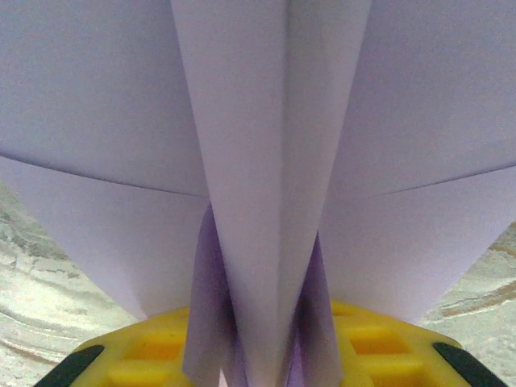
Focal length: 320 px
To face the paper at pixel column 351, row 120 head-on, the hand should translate 1.9cm right and 5.6cm up.
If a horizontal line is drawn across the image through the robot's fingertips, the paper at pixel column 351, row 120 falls above it.
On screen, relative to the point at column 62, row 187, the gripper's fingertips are lower.
